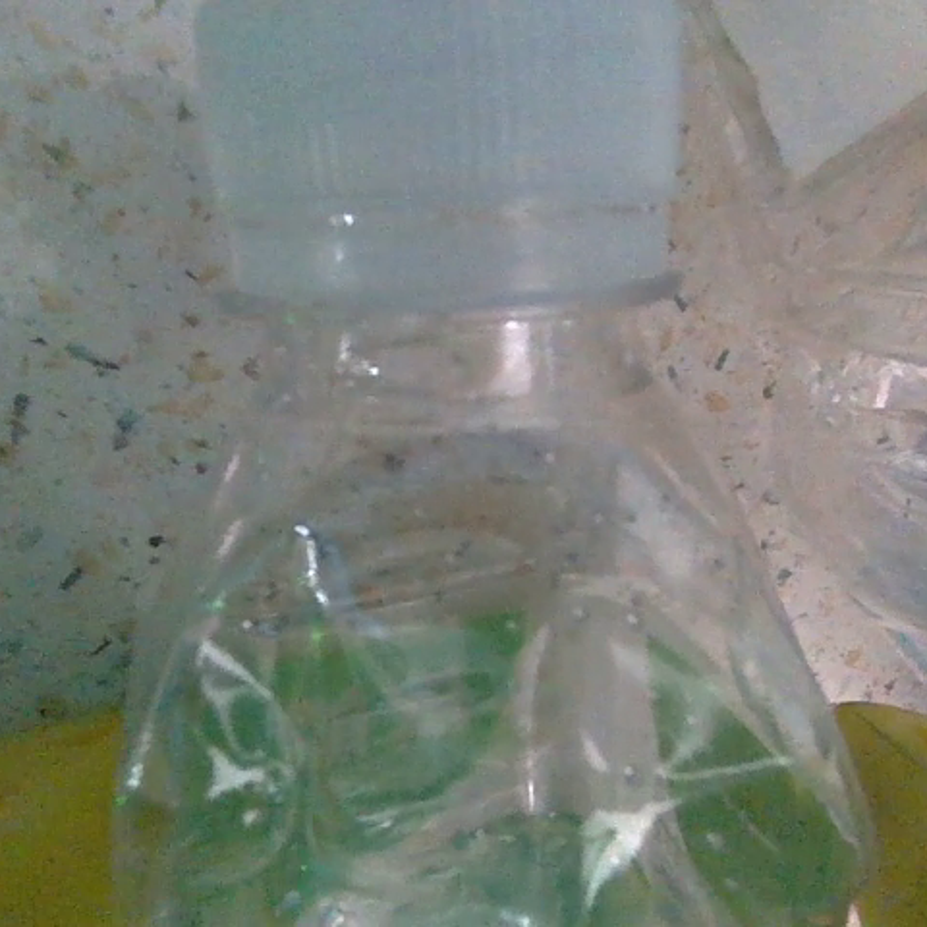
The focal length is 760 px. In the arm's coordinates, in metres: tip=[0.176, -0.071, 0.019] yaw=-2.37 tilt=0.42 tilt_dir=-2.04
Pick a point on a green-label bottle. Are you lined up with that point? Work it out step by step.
Green-label bottle: at (499, 775)
Going straight down, the gripper lands at: (508, 738)
Offset right in the image ≈ -0.010 m
Offset up in the image ≈ 0.015 m (as if seen from straight overhead; perspective puts the point's pixel below the landing spot)
Image right, in the arm's axes = (cos(yaw), sin(yaw)) = (cos(-2.37), sin(-2.37)) = (-0.717, -0.697)
Image up, in the arm's axes = (-sin(yaw), cos(yaw)) = (0.697, -0.717)
Move = offset right · image right + offset up · image up = -0.010 · (-0.717, -0.697) + 0.015 · (0.697, -0.717) = (0.018, -0.004) m
Goal = tip + move = (0.176, -0.071) + (0.018, -0.004) = (0.194, -0.075) m
Distance to move = √(0.018² + (-0.004)²) = 0.018 m
Lined up (within 0.02 m)? 0.018 < 0.02, so yes
